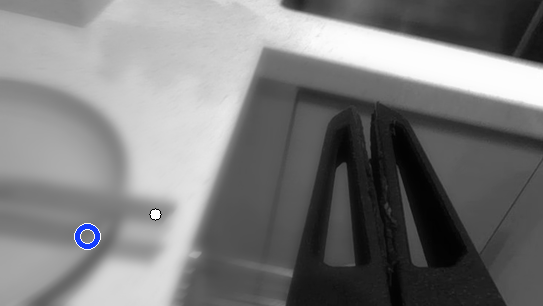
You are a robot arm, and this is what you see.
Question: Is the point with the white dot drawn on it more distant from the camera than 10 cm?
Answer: yes

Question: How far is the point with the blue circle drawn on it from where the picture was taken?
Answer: 29.6 cm

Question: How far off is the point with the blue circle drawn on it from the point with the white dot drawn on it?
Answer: 4.3 cm

